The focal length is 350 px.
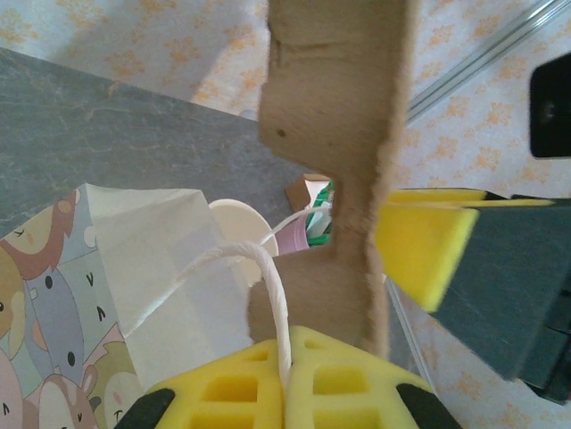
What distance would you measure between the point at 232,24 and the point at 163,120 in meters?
0.19

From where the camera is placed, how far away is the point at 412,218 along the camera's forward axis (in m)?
0.11

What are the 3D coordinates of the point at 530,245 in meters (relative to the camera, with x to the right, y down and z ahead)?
(0.072, 0.009, 0.100)

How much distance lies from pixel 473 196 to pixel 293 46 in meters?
0.10

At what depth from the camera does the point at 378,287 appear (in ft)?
0.37

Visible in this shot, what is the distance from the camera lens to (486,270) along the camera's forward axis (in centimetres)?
10.3

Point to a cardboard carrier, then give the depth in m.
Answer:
(330, 89), 0.102 m

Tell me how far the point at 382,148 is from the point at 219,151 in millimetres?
582

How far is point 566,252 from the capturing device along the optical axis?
9.9cm

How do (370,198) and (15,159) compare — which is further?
(15,159)

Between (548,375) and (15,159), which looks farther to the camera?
(15,159)

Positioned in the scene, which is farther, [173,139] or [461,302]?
[173,139]

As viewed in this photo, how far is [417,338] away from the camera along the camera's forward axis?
0.82 m

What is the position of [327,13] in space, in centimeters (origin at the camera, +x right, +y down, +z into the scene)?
(1.3, -5.8, 10.0)

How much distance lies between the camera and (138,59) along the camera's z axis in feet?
1.80

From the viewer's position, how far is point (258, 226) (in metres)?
0.35

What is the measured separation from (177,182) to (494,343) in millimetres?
514

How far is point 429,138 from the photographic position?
84.7cm

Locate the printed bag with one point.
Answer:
[144,251]
